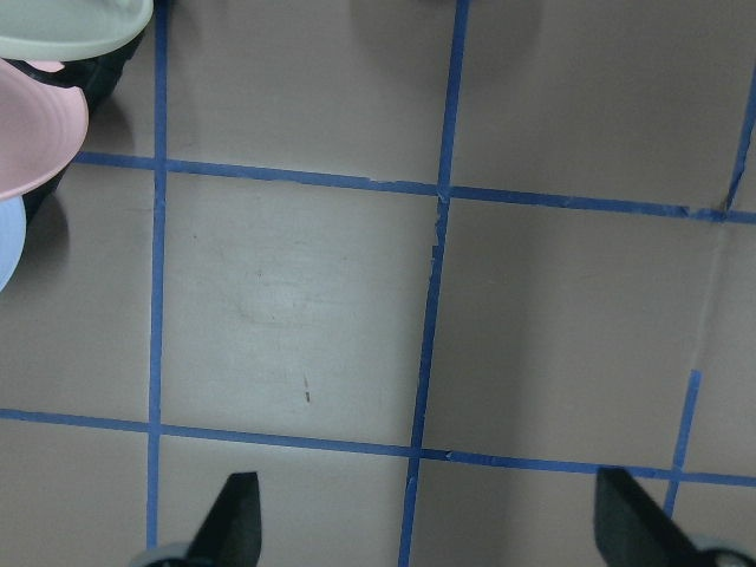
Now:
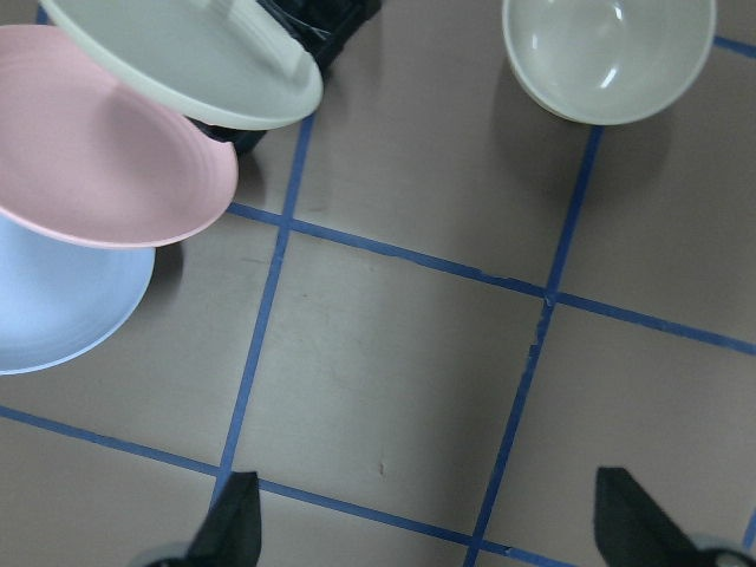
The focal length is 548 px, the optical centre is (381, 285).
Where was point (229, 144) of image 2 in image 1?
[76, 89]
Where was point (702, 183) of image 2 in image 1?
[579, 46]
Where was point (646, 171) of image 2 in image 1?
[519, 44]
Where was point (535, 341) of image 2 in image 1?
[437, 242]
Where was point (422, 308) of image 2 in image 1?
[316, 228]
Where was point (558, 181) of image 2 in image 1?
[429, 70]
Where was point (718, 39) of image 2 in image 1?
out of view
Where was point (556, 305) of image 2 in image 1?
[451, 200]
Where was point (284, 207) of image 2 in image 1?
[155, 149]
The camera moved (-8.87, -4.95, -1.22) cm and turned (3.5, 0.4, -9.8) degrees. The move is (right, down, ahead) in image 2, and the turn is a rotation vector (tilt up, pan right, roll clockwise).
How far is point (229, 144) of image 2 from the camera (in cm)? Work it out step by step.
In image 1: (76, 89)
Lens distortion: small
With the camera's turn undone = (76, 89) rotated by (-3.5, -0.4, 9.8) degrees = (112, 77)
Shift in x = 112 - 229 = -117 px
Pixels from centre = 112 - 381 = -269 px
Depth = (focal length × move right - pixels from centre × move ahead) / shift = (548 × (-8.87) - (-269) × (-1.22)) / (-117) = (-4860.76 - 328.18) / (-117) = -5188.94 / (-117) = 44.3 cm
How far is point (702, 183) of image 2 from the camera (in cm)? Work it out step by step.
In image 1: (579, 46)
Lens distortion: small
With the camera's turn undone = (579, 46) rotated by (-3.5, -0.4, 9.8) degrees = (604, 121)
Shift in x = 604 - 702 = -98 px
Pixels from centre = 604 - 381 = 223 px
Depth = (focal length × move right - pixels from centre × move ahead) / shift = (548 × (-8.87) - 223 × (-1.22)) / (-98) = (-4860.76 - (-272.06)) / (-98) = -4588.7 / (-98) = 46.8 cm
